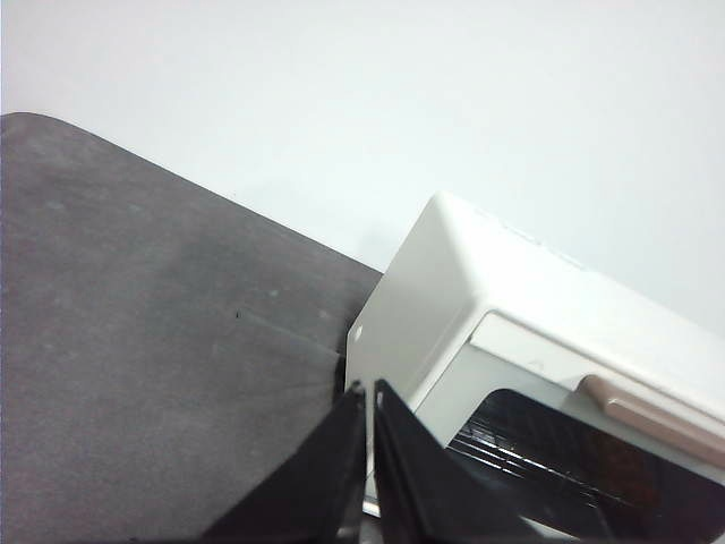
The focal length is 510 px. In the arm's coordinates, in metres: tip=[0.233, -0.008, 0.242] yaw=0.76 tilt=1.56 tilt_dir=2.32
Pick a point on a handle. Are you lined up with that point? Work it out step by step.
Handle: pixel (617, 402)
Where the gripper would land if lowered straight down: below the image
Offset right in the image ≈ 0.162 m
Offset up in the image ≈ 0.121 m
Image right, in the arm's axes = (cos(yaw), sin(yaw)) = (cos(0.76), sin(0.76)) = (0.725, 0.689)
Image up, in the arm's axes = (-sin(yaw), cos(yaw)) = (-0.689, 0.725)
Move = offset right × image right + offset up × image up = 0.162 × (0.725, 0.689) + 0.121 × (-0.689, 0.725) = (0.034, 0.199) m
New position = tip + move = (0.233, -0.008) + (0.034, 0.199) = (0.267, 0.191) m
Length of the move = √(0.034² + 0.199²) = 0.202 m
Lined up (within 0.02 m)? 0.202 ≥ 0.02, so no
